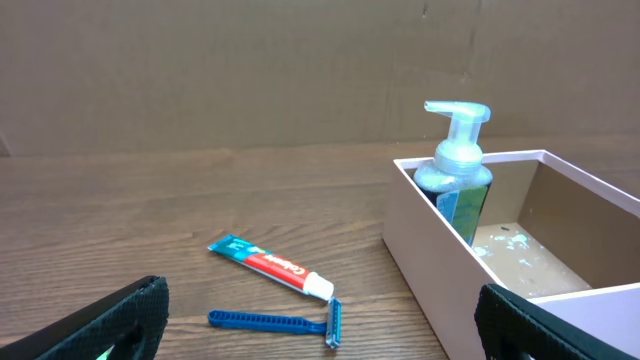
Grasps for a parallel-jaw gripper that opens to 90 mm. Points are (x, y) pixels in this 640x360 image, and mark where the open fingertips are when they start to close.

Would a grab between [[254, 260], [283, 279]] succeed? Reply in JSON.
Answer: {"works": false, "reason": "too_narrow"}

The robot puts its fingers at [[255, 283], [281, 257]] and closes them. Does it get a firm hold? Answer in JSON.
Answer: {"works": true}

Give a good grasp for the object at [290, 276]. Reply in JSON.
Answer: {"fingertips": [[255, 292], [288, 254]]}

